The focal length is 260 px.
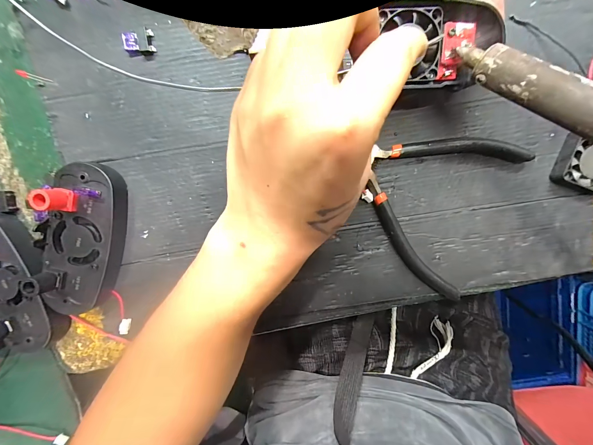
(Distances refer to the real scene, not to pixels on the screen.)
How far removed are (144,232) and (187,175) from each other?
0.192 feet

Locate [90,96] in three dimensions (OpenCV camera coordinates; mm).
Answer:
(-154, -95, 192)

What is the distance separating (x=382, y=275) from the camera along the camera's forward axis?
213 millimetres

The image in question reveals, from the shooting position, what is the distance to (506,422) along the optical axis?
335 mm

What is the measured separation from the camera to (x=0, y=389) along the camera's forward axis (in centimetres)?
23.2

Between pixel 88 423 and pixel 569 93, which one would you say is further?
pixel 88 423

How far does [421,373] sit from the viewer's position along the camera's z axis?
1.138ft

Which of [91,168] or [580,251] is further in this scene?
[580,251]

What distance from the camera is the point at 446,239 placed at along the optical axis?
211 mm

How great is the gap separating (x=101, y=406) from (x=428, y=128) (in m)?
0.312

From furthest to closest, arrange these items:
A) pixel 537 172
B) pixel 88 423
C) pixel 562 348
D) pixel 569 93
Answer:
pixel 562 348, pixel 537 172, pixel 88 423, pixel 569 93

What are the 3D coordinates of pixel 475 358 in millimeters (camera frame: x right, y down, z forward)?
(254, 193, 365)

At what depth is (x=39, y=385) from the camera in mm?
236

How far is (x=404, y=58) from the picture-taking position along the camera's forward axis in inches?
4.19

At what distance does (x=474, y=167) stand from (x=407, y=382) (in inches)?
10.64

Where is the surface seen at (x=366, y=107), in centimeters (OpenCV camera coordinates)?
(2.7, -4.4, 9.8)

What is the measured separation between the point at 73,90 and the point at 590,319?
119.1 centimetres

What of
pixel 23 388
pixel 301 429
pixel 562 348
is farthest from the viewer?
pixel 562 348

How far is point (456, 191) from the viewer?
206 millimetres

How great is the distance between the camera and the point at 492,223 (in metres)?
0.208

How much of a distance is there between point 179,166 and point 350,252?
0.153 metres

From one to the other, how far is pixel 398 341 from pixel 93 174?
14.72 inches

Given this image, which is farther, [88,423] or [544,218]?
[544,218]
